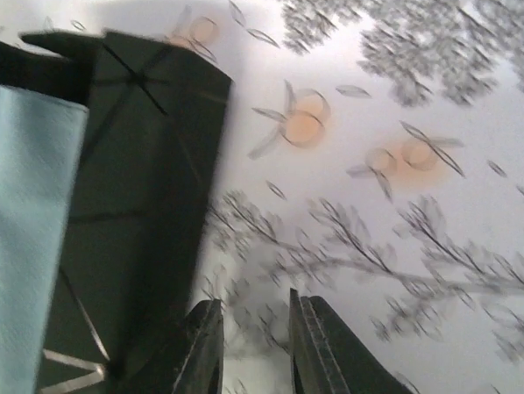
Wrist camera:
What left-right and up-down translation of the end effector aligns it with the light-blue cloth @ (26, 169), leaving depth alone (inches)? left: 2.6 inches, then up: 1.3 inches
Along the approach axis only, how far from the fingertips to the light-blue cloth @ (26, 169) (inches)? 0.8 inches
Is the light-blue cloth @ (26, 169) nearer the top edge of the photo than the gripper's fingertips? yes
